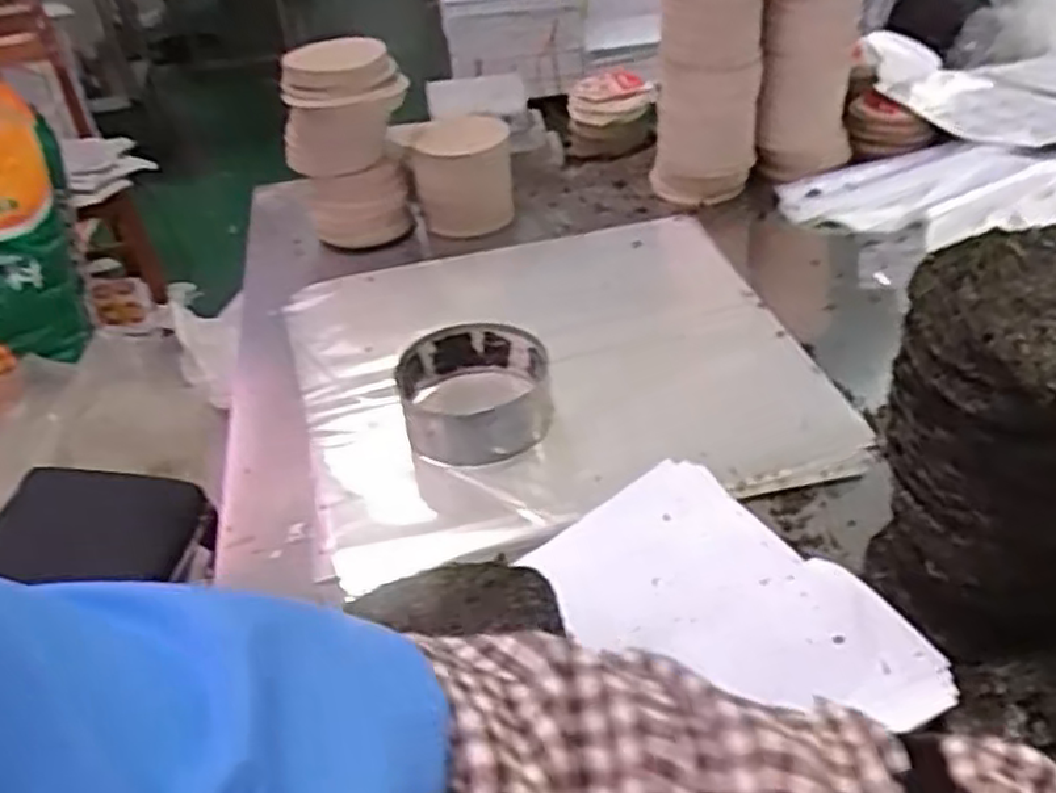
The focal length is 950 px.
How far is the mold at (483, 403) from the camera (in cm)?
114.9
